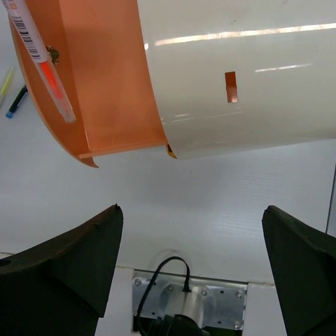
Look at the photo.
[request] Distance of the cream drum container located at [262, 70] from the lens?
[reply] 19.0 cm
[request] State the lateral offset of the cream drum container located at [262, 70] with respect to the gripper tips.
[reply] 4.9 cm to the right
